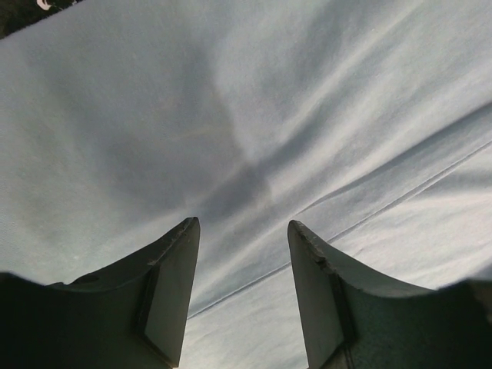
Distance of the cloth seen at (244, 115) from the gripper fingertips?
Approx. 5.4 centimetres.
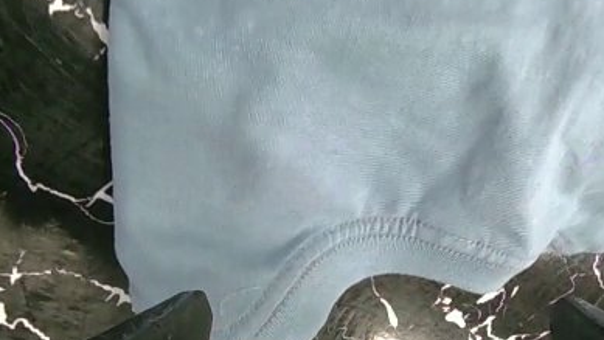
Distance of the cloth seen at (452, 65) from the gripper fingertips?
Approx. 8.6 centimetres.
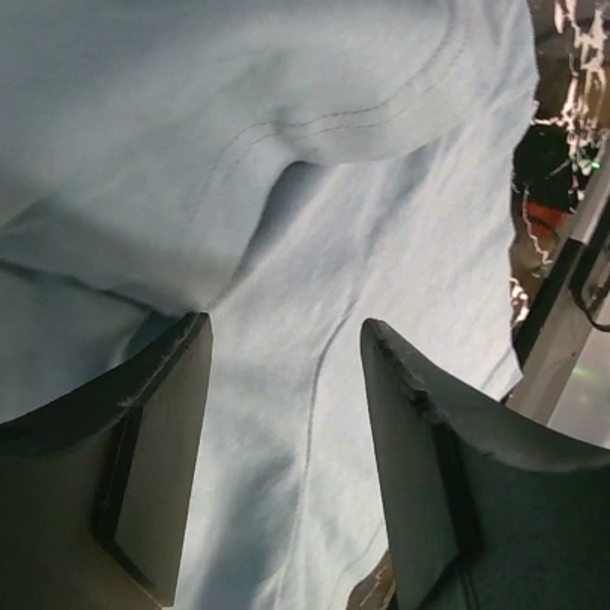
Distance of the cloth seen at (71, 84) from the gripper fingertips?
Approx. 8.1 centimetres.
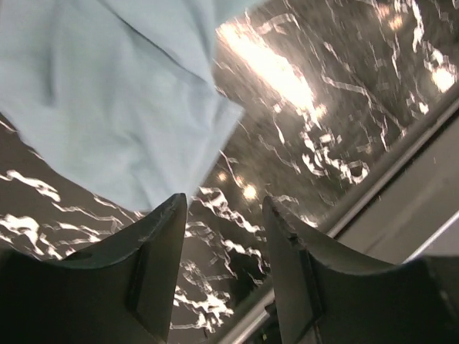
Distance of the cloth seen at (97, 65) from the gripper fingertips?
Approx. 18.0 centimetres.
